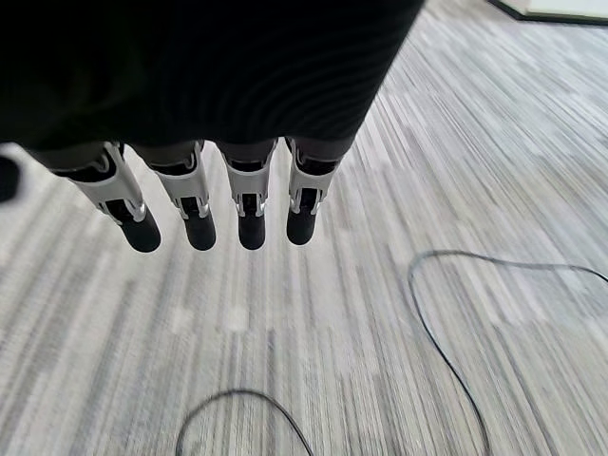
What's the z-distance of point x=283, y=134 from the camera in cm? 7.1 centimetres
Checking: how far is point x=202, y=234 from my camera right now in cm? 15.8 centimetres
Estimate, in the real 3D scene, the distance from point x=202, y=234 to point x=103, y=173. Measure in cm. 7.4 centimetres
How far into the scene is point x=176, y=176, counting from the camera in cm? 11.3 centimetres
